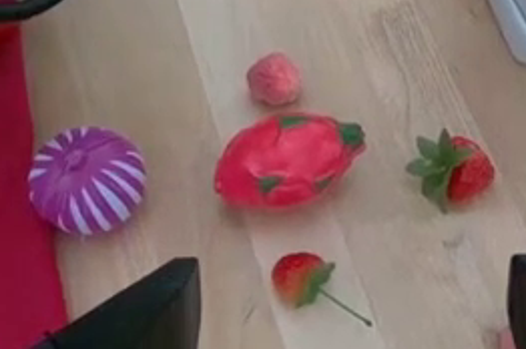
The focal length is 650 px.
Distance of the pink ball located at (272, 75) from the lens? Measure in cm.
35.3 cm

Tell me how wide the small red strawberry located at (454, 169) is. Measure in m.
0.042 m

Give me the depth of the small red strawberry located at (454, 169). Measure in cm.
32.7 cm

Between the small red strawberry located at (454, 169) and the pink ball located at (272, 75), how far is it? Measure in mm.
109 mm

